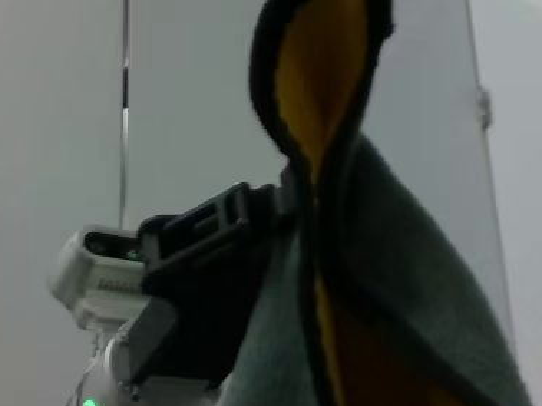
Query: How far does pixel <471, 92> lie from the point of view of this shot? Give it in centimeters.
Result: 99.2 centimeters
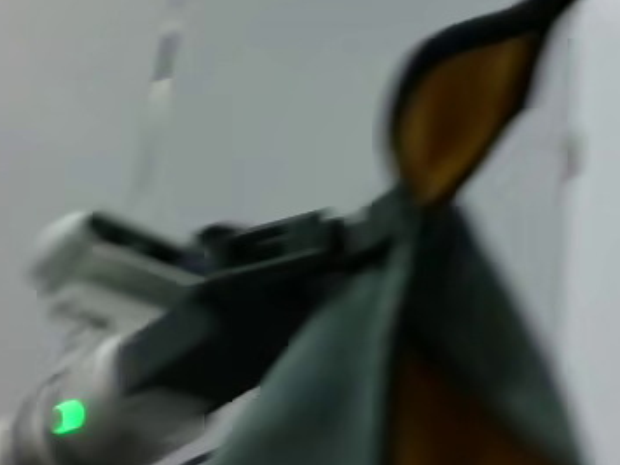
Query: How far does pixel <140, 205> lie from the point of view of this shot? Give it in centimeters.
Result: 86.1 centimeters
